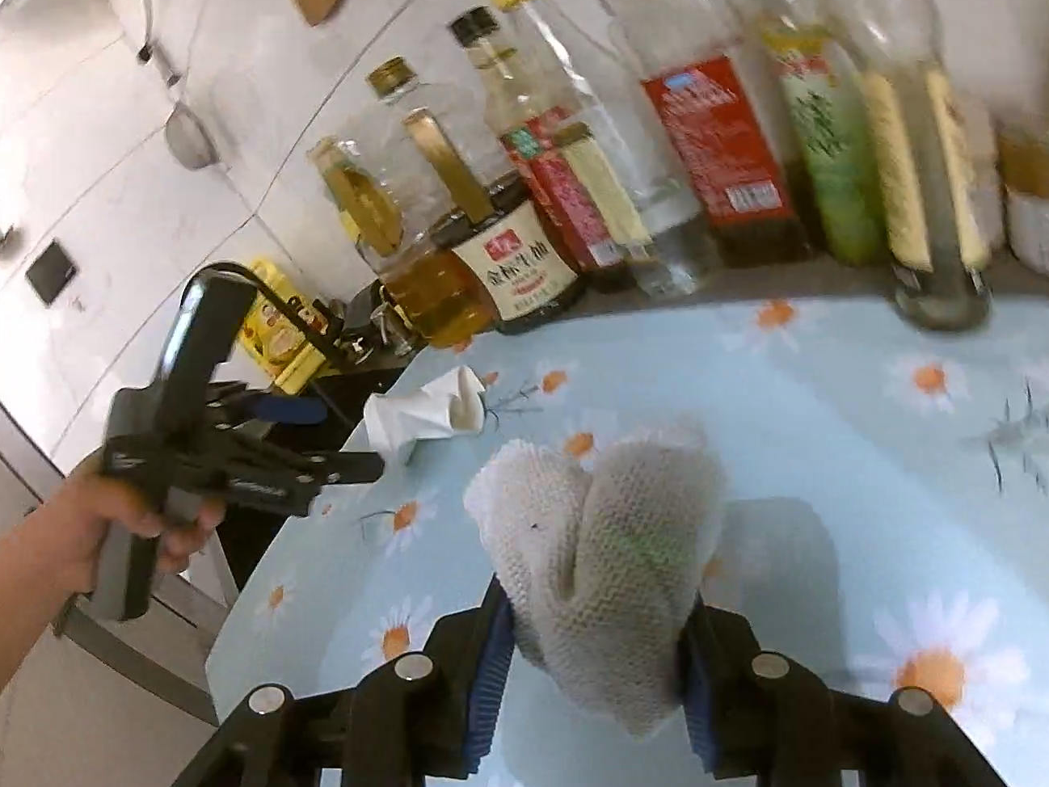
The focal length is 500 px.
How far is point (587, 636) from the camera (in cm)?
9.6
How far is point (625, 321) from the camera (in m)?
0.338
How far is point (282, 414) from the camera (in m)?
0.299
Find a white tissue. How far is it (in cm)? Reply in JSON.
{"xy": [447, 407], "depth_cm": 30.3}
